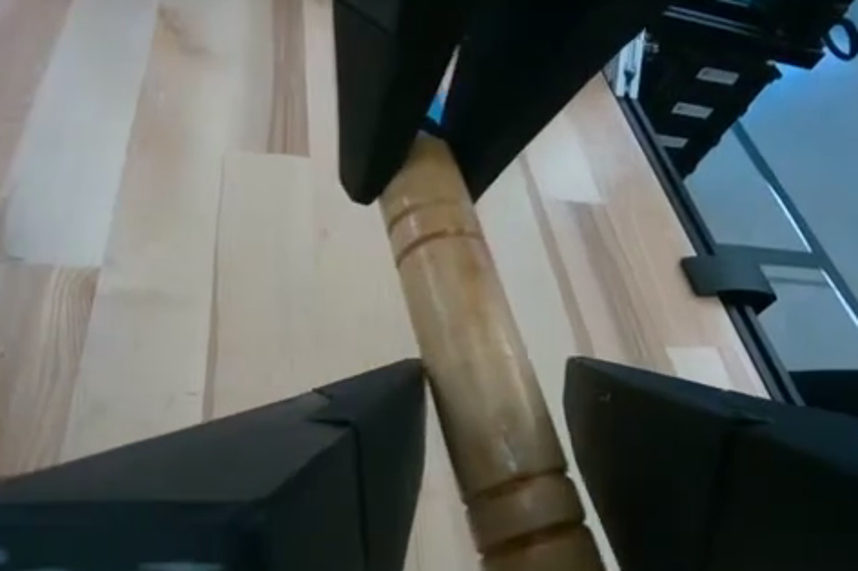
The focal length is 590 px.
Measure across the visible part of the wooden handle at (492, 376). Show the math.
Physical size: about 1.6 cm
Edge pixels: (433, 397), (529, 364)
Size in the image = sqrt((529 - 433)^2 + (397 - 364)^2) = 102 px
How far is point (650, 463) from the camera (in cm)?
7.4
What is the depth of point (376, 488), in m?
0.065
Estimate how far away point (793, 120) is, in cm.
245.0
